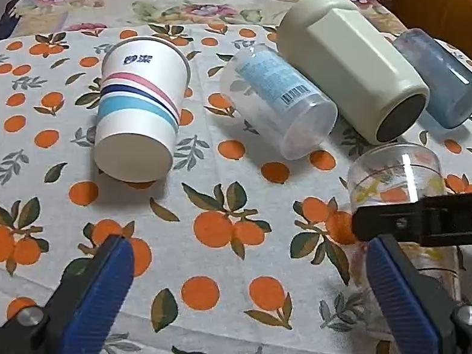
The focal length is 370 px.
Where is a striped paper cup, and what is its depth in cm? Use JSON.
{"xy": [147, 74], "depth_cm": 23.1}
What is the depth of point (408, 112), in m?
0.280
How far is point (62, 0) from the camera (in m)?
1.032
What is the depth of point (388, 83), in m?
0.263
